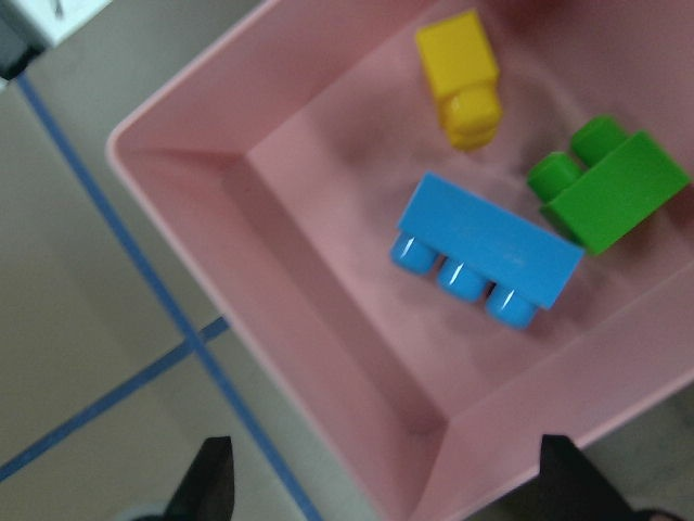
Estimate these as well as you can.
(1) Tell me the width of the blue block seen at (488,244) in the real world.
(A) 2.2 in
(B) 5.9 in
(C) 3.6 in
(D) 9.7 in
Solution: A
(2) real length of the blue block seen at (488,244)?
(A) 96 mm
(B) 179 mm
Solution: A
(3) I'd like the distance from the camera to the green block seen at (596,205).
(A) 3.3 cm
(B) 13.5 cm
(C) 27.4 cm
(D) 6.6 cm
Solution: C
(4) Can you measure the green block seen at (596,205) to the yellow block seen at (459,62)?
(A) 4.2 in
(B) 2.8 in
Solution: A
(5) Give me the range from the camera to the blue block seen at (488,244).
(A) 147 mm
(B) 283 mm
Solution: B
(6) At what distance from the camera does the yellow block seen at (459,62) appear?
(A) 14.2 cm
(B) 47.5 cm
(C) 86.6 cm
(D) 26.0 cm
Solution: D
